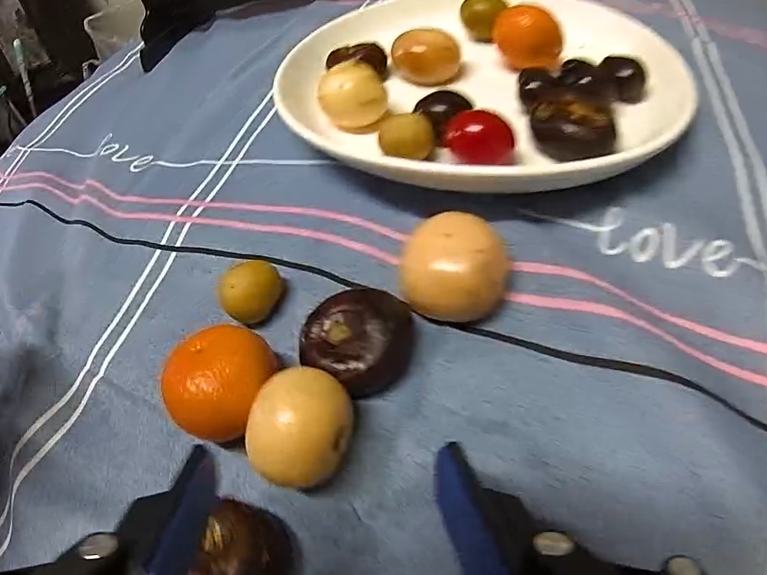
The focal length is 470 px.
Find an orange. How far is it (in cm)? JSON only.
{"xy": [219, 382], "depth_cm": 15.5}
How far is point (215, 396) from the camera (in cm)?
15.3
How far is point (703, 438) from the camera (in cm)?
11.7
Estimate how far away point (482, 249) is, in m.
0.163
